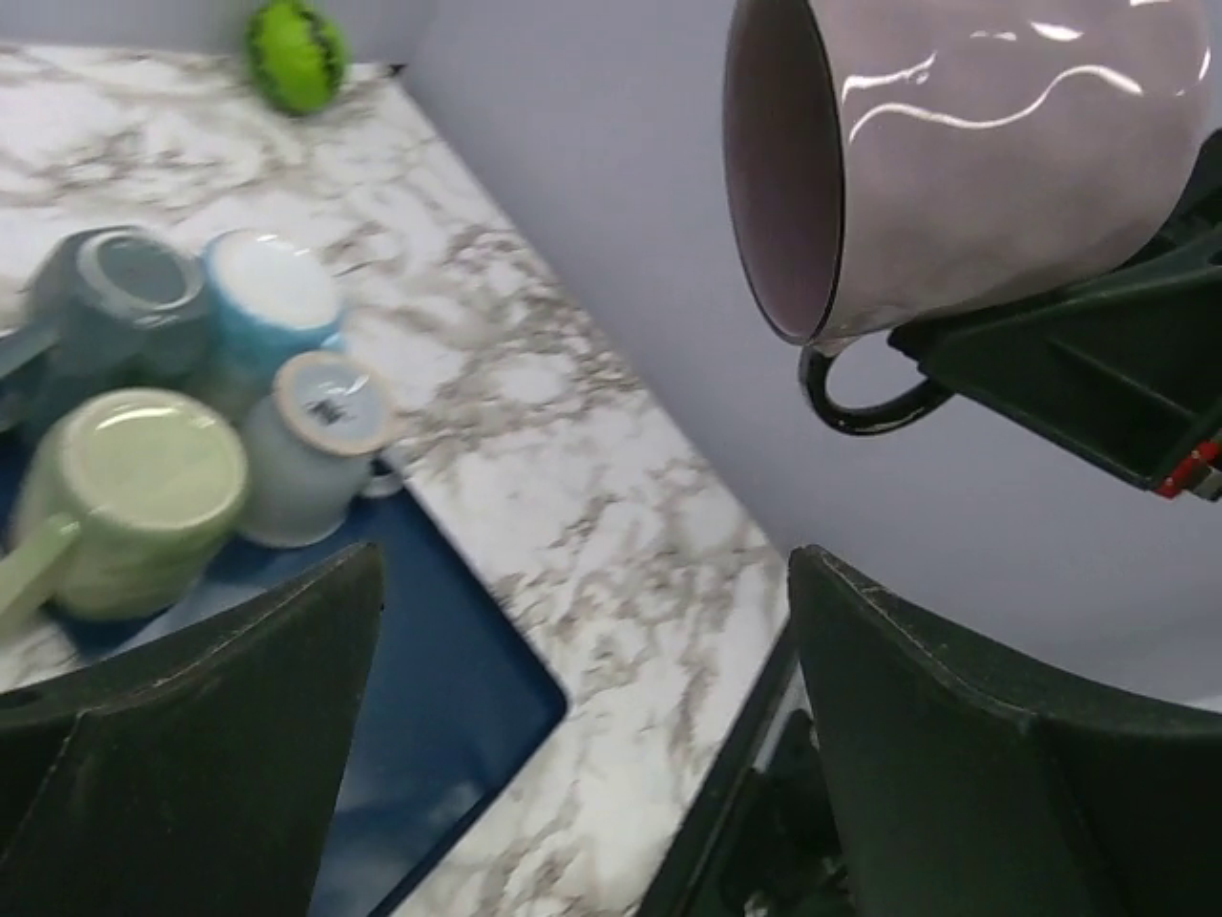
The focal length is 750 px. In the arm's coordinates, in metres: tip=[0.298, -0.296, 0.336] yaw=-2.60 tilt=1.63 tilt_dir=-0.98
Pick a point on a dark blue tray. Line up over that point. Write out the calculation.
Dark blue tray: at (461, 698)
Spot straight below the gripper: (158, 900)
Offset right in the image ~ 0.124 m
Offset up in the image ~ 0.132 m
Image right, in the arm's axes = (cos(yaw), sin(yaw)) = (cos(-2.60), sin(-2.60)) = (-0.857, -0.516)
Image up, in the arm's axes = (-sin(yaw), cos(yaw)) = (0.516, -0.857)
Move = offset right * image right + offset up * image up = 0.124 * (-0.857, -0.516) + 0.132 * (0.516, -0.857) = (-0.038, -0.177) m
Goal = tip + move = (0.298, -0.296) + (-0.038, -0.177) = (0.260, -0.473) m
Distance to move = sqrt((-0.038)**2 + (-0.177)**2) = 0.181 m
Lined up already (within 0.02 m)? 0.181 >= 0.02, so no
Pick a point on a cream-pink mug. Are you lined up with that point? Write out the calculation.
Cream-pink mug: at (940, 157)
Spot straight below the gripper: (158, 900)
Offset right in the image ~ 0.022 m
Offset up in the image ~ 0.060 m
Image right, in the arm's axes = (cos(yaw), sin(yaw)) = (cos(-2.60), sin(-2.60)) = (-0.857, -0.516)
Image up, in the arm's axes = (-sin(yaw), cos(yaw)) = (0.516, -0.857)
Move = offset right * image right + offset up * image up = 0.022 * (-0.857, -0.516) + 0.060 * (0.516, -0.857) = (0.012, -0.063) m
Goal = tip + move = (0.298, -0.296) + (0.012, -0.063) = (0.310, -0.359) m
Distance to move = sqrt(0.012**2 + (-0.063)**2) = 0.064 m
Lined up (within 0.02 m)? 0.064 >= 0.02, so no
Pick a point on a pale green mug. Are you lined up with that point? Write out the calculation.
Pale green mug: at (134, 488)
Spot straight below the gripper: (158, 900)
Offset right in the image ~ -0.086 m
Offset up in the image ~ 0.125 m
Image right, in the arm's axes = (cos(yaw), sin(yaw)) = (cos(-2.60), sin(-2.60)) = (-0.857, -0.516)
Image up, in the arm's axes = (-sin(yaw), cos(yaw)) = (0.516, -0.857)
Move = offset right * image right + offset up * image up = -0.086 * (-0.857, -0.516) + 0.125 * (0.516, -0.857) = (0.138, -0.063) m
Goal = tip + move = (0.298, -0.296) + (0.138, -0.063) = (0.436, -0.359) m
Distance to move = sqrt(0.138**2 + (-0.063)**2) = 0.152 m
Lined up (within 0.02 m)? 0.152 >= 0.02, so no
